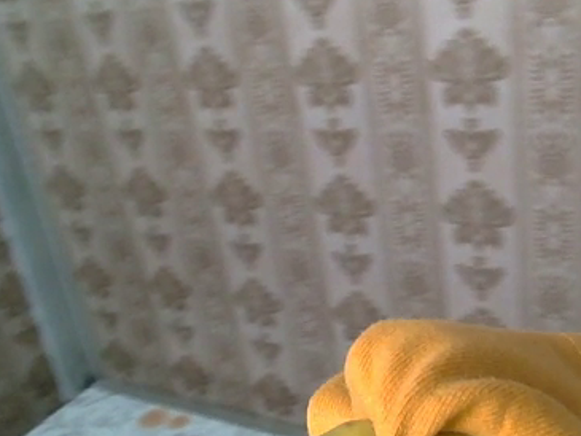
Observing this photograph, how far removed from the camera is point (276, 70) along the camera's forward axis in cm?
62.5

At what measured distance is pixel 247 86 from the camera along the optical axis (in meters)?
0.652

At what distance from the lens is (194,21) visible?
2.156 ft

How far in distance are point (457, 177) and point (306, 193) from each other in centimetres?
17.1

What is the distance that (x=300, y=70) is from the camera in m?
0.610

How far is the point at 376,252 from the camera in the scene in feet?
2.107

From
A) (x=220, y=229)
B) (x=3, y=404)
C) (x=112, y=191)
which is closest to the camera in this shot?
(x=220, y=229)

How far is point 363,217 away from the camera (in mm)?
634

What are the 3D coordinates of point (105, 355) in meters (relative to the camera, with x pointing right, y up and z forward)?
(-0.276, -0.208, 0.989)

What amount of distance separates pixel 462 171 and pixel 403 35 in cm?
13.2

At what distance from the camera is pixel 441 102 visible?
1.777ft

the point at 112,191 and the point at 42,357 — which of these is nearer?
the point at 112,191

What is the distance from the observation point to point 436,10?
51.3 centimetres

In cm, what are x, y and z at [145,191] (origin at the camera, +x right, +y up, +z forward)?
(-17.5, 3.3, 79.9)

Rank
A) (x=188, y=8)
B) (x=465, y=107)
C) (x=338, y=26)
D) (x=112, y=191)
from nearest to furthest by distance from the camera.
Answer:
(x=465, y=107)
(x=338, y=26)
(x=188, y=8)
(x=112, y=191)

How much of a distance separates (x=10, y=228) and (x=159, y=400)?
0.313m

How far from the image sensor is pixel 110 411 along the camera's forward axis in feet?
2.923

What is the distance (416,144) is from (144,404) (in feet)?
1.824

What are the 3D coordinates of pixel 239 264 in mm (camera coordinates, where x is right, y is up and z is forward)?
(-58, -56, 759)

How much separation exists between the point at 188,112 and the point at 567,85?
408 mm

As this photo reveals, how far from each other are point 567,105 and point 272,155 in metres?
0.307

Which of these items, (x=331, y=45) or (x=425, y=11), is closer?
(x=425, y=11)

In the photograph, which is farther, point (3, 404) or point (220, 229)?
point (3, 404)
